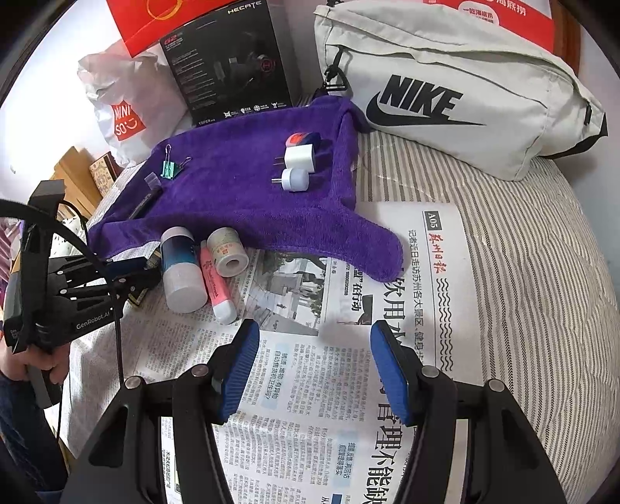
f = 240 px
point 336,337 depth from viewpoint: 15 cm
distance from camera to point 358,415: 12 cm
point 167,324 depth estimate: 18 cm
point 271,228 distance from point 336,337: 9 cm
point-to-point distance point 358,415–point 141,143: 55 cm
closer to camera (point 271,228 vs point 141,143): point 271,228
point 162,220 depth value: 20 cm
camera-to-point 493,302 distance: 14 cm
